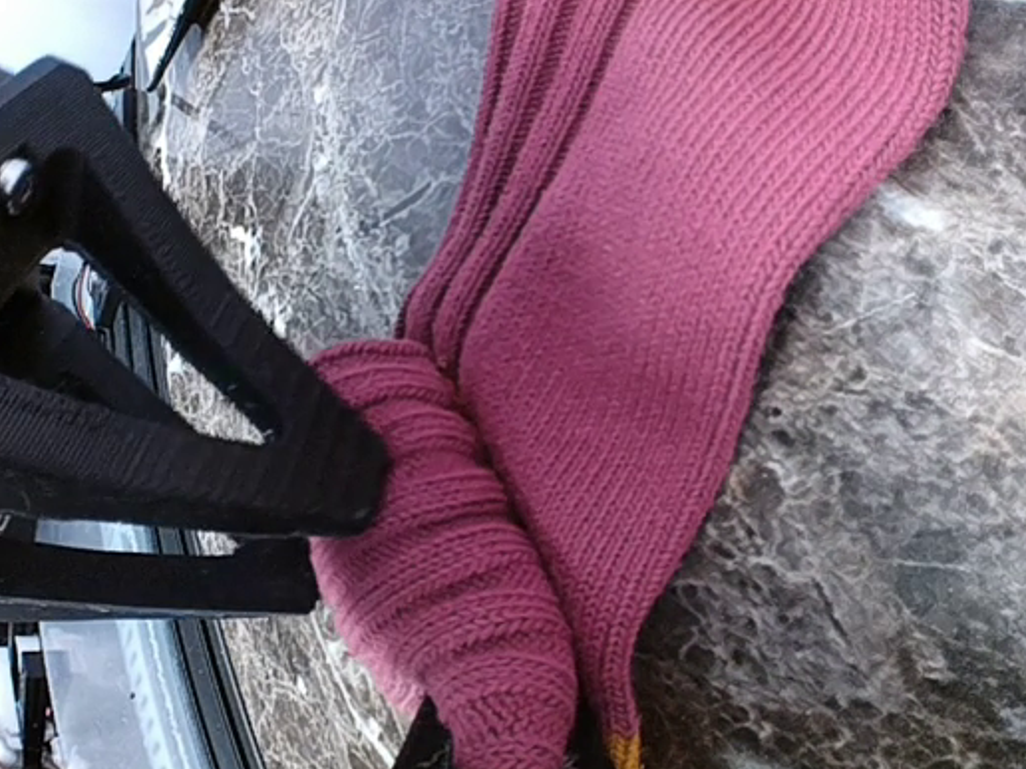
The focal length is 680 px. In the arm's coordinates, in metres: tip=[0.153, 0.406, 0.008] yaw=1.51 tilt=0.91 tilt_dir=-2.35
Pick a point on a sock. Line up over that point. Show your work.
Sock: at (718, 62)
Going straight down, the gripper lands at: (506, 712)
Gap right in the picture ~ 0.036 m
Gap up in the picture ~ 0.088 m
Picture right, in the arm's axes = (cos(yaw), sin(yaw)) = (cos(1.51), sin(1.51)) = (0.061, 0.998)
Picture up, in the arm's axes = (-sin(yaw), cos(yaw)) = (-0.998, 0.061)
Move = gap right * picture right + gap up * picture up = 0.036 * (0.061, 0.998) + 0.088 * (-0.998, 0.061) = (-0.086, 0.041) m
New position = tip + move = (0.153, 0.406) + (-0.086, 0.041) = (0.067, 0.447) m
Length of the move = sqrt((-0.086)**2 + 0.041**2) = 0.095 m
Lined up already (within 0.02 m)? 0.095 >= 0.02, so no
